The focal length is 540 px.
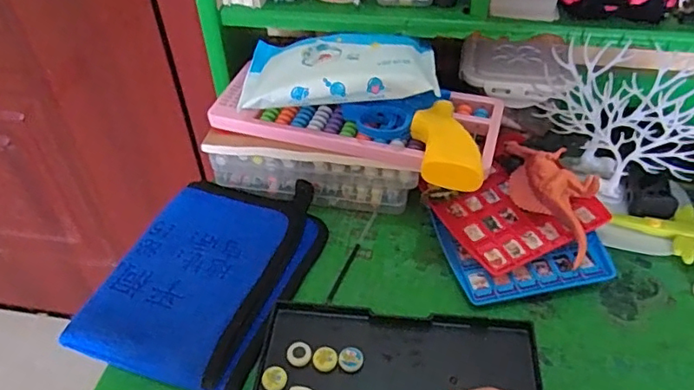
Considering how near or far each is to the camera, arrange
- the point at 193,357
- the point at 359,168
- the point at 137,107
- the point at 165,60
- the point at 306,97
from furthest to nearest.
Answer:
the point at 137,107
the point at 165,60
the point at 359,168
the point at 306,97
the point at 193,357

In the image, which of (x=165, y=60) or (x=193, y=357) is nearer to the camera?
(x=193, y=357)

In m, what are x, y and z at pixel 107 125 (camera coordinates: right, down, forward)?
(-0.371, -0.108, 0.838)

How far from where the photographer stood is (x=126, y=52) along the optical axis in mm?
731

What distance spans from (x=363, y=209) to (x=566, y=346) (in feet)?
0.699

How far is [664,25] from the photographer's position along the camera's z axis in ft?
1.515

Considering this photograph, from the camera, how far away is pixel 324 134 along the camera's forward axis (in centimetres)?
48.1

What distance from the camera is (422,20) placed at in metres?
0.489

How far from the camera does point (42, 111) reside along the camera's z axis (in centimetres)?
85.2

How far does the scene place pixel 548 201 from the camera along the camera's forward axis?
1.514ft

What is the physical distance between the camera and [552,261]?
46.3cm

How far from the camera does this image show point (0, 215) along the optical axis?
1.041 metres

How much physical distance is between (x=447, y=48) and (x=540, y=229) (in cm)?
23.4

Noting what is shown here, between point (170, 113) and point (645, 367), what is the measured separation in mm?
647

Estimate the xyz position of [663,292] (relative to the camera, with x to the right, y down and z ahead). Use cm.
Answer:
(25.9, 8.0, 44.4)

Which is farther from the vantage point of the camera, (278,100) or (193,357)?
(278,100)

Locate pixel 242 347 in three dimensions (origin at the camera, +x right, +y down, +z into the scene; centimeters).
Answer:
(-7.9, 11.5, 40.7)

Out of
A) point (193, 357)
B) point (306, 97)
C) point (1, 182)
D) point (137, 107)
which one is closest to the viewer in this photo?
point (193, 357)

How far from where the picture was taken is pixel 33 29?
75.2cm

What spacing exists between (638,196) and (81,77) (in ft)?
2.418

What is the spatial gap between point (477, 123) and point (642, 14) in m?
0.162

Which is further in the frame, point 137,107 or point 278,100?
point 137,107

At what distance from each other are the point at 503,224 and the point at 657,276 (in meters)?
0.131
